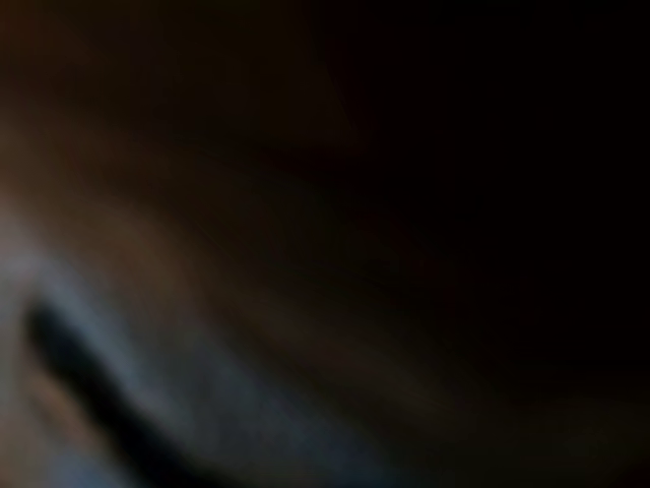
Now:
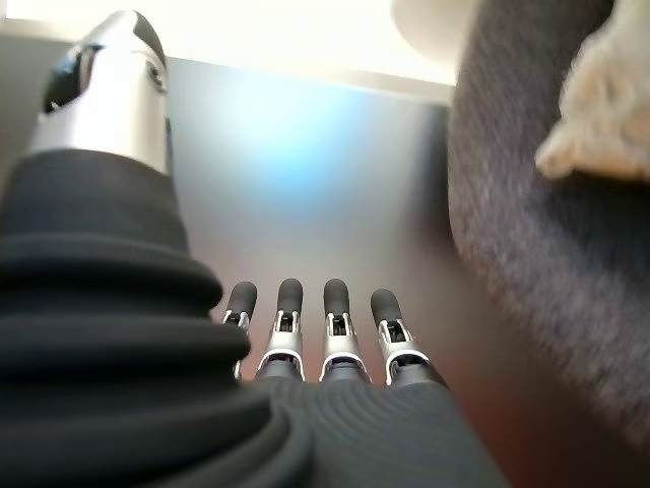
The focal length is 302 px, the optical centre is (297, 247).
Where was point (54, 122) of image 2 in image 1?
moved
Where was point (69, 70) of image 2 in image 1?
moved
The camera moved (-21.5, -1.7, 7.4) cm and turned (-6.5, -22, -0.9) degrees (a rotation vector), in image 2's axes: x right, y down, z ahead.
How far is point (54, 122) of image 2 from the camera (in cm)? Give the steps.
Match in image 1: it moved, so can't triangulate
Estimated depth ≈ 6.0 cm
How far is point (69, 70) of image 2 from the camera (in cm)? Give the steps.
Match in image 1: it moved, so can't triangulate
Estimated depth ≈ 6.3 cm
